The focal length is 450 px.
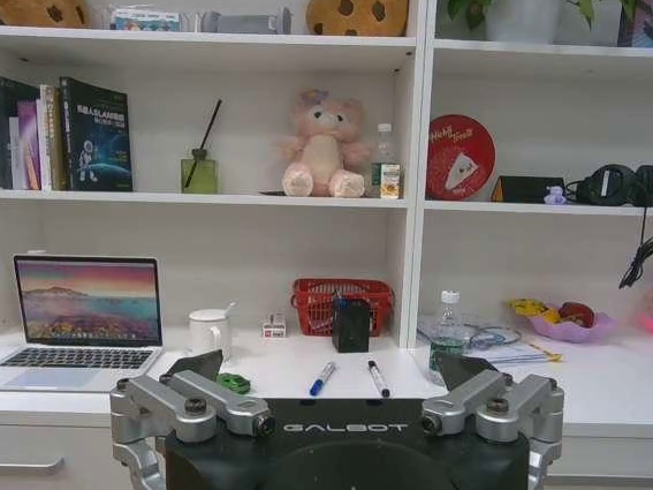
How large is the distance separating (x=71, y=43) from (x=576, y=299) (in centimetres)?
146.2

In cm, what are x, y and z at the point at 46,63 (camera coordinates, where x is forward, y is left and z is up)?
(114.2, 72.6, 47.0)

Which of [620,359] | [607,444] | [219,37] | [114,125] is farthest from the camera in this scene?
[114,125]

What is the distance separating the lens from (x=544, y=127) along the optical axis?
4.116ft

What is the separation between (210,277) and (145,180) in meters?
0.319

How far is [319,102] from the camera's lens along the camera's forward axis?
114.5cm

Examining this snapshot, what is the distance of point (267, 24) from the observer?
39.33 inches

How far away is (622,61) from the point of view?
106.0 centimetres

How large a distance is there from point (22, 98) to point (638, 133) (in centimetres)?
161.1

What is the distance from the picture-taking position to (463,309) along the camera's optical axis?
1.317 m

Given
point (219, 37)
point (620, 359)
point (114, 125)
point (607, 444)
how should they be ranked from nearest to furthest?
point (607, 444) → point (219, 37) → point (620, 359) → point (114, 125)

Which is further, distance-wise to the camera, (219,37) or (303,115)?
(303,115)

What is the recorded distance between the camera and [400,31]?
3.462 feet

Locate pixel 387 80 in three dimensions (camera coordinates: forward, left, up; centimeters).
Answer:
(121.4, -16.1, 43.8)

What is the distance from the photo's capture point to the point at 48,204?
3.979 ft

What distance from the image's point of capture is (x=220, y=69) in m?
1.161

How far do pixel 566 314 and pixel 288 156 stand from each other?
851 millimetres

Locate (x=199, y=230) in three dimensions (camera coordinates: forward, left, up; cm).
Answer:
(124.2, 35.3, 4.1)

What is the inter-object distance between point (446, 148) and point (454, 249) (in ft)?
0.954

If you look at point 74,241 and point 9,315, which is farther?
point 74,241

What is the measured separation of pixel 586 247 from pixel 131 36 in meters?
1.289

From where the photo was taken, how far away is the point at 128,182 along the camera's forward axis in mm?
1187

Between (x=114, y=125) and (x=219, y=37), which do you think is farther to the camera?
(x=114, y=125)
